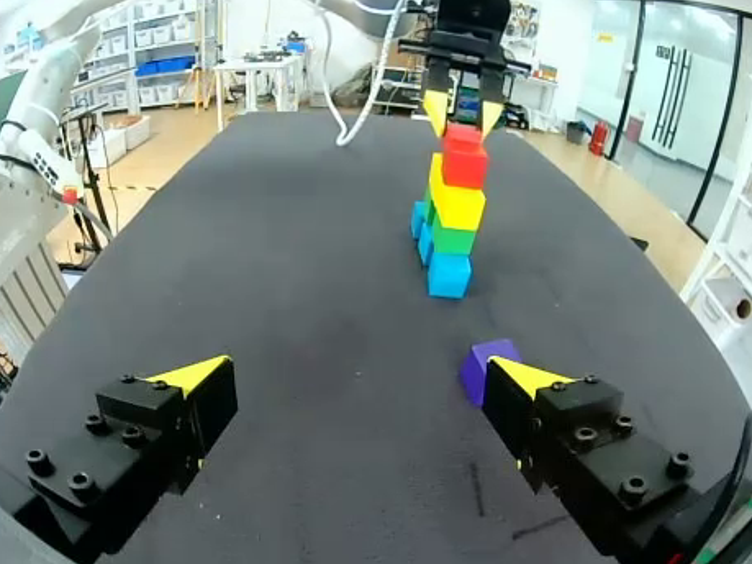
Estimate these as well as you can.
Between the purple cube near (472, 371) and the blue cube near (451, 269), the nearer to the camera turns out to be the purple cube.
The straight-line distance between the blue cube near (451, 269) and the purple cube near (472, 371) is nine centimetres.
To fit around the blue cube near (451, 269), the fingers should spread four centimetres.
